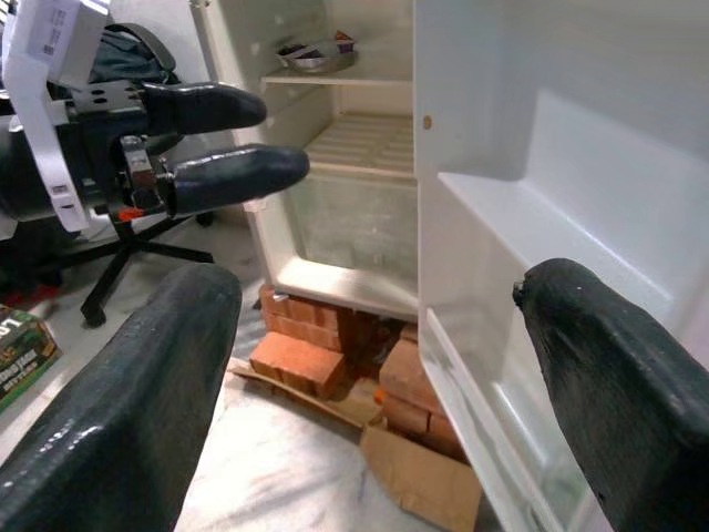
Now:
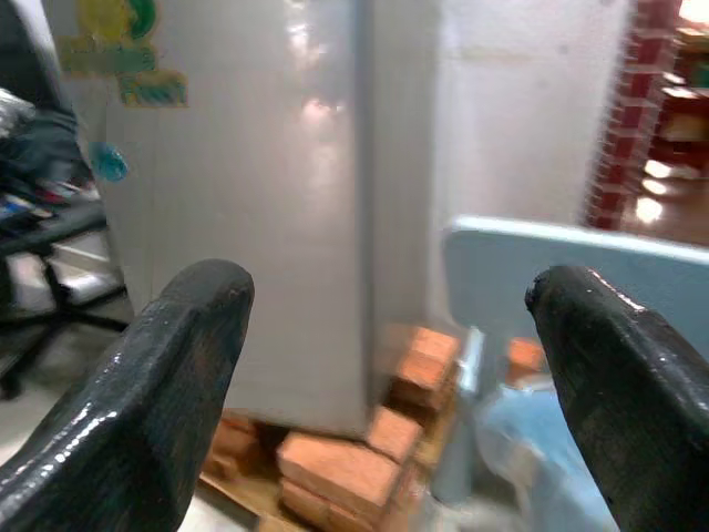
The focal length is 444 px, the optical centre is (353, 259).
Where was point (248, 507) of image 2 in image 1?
[349, 420]
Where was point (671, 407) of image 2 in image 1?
on the gripper
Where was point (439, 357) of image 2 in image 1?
hidden
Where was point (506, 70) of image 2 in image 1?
out of view
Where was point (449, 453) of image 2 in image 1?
hidden
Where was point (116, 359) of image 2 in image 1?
on the gripper
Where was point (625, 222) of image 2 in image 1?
out of view
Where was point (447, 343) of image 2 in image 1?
hidden
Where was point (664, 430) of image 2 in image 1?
on the gripper
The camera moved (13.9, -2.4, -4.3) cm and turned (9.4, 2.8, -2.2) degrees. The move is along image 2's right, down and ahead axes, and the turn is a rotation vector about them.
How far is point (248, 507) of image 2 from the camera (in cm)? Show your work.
In image 1: (349, 420)
Lens distortion: small
Corrected for the turn = (349, 420) rotated by (-9.4, -2.8, 2.2) degrees = (318, 508)
Shift in x = 318 - 248 = 70 px
Pixels from centre = 318 - 353 = -35 px
Depth = (focal length × move right - pixels from centre × move ahead) / shift = (444 × 13.9 - (-35) × (-4.3)) / 70 = (6171.6 - 150.5) / 70 = 6021.1 / 70 = 86.0 cm
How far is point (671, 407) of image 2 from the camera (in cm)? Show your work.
In image 1: it moves with the camera, so can't triangulate
Estimated depth ≈ 5.9 cm
